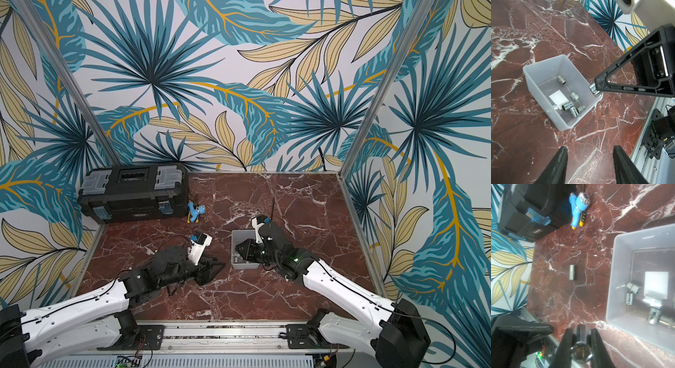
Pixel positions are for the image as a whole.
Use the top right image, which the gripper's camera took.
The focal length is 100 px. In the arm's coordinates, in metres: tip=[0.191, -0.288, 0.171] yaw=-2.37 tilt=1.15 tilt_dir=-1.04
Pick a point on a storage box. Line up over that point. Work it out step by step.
Storage box: pixel (545, 69)
Going straight down, the gripper lands at: (553, 160)
Gap right in the image ≈ -0.064 m
Gap up in the image ≈ 0.171 m
Image right, in the arm's axes = (cos(yaw), sin(yaw)) = (cos(-2.37), sin(-2.37)) = (-0.717, -0.697)
Image up, in the arm's axes = (-sin(yaw), cos(yaw)) = (0.697, -0.717)
Move = gap right · image right + gap up · image up = -0.064 · (-0.717, -0.697) + 0.171 · (0.697, -0.717) = (0.165, -0.078) m
New position = tip + move = (0.191, -0.288) + (0.165, -0.078) = (0.356, -0.366) m
Distance to move = √(0.165² + (-0.078)²) = 0.183 m
Lined up before the move (within 0.02 m)? 0.183 ≥ 0.02, so no
